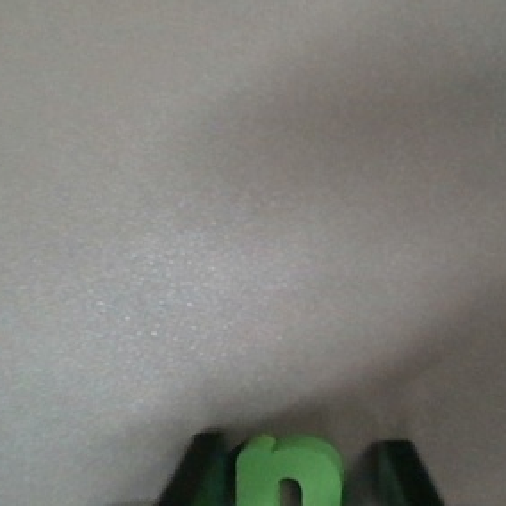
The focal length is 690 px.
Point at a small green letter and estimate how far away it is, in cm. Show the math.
Location: (305, 460)
Edge pixels: (235, 493), (340, 496)
Apparent size = sqrt((340 - 235)^2 + (496 - 493)^2) = 105 px
Actual size ≈ 2.3 cm
Depth = focal length * actual size / apparent size = 690 * 2.3 / 105 = 15.1 cm
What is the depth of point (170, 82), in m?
0.15
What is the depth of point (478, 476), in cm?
15.4
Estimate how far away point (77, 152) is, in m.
0.15
